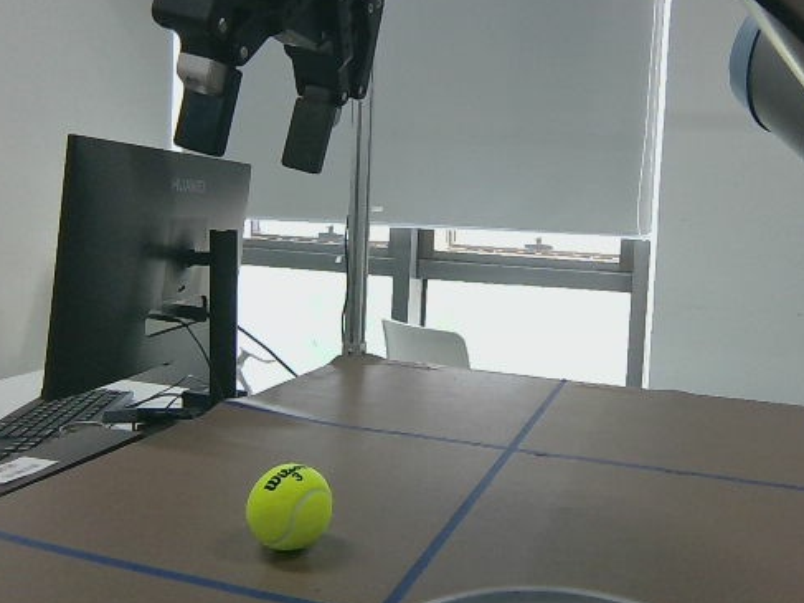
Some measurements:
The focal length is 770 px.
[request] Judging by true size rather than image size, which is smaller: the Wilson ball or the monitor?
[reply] Wilson ball
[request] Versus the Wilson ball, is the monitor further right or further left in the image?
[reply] left
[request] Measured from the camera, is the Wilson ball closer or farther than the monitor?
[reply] closer
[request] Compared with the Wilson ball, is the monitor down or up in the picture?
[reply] up
